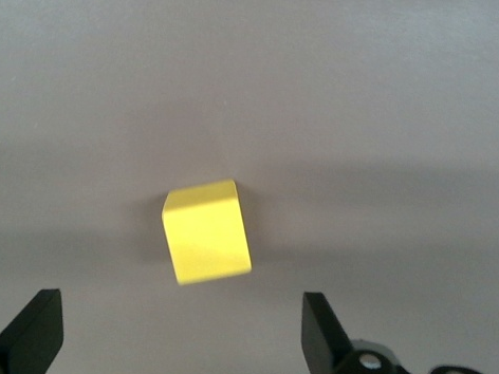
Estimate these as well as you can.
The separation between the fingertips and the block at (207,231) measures 97 mm.
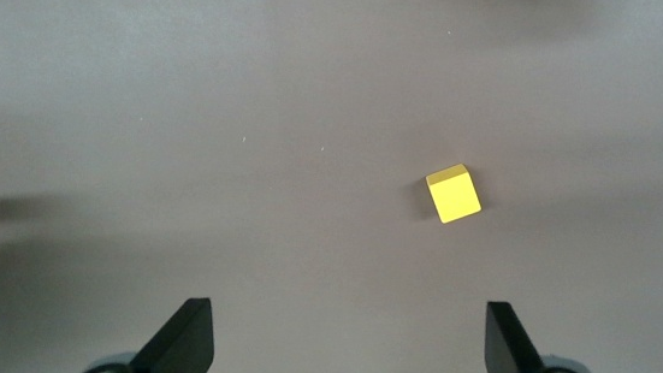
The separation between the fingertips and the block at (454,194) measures 394 mm.
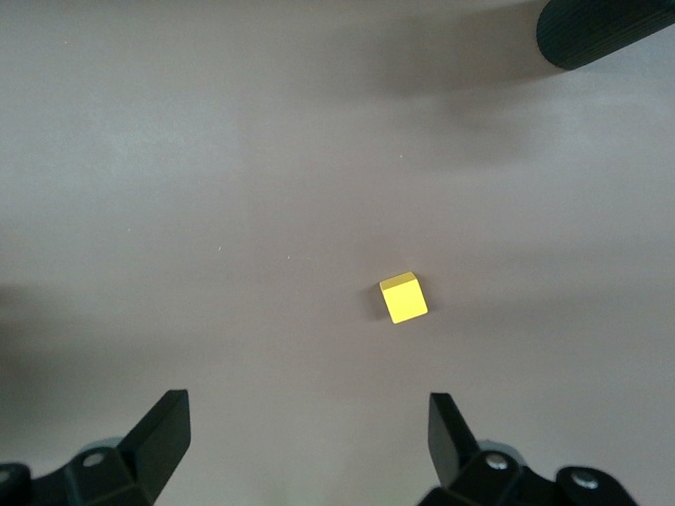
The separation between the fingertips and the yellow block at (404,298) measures 393 mm.
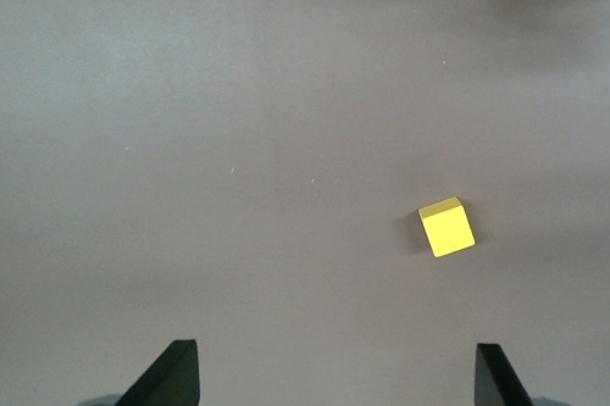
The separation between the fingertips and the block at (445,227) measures 390 mm.
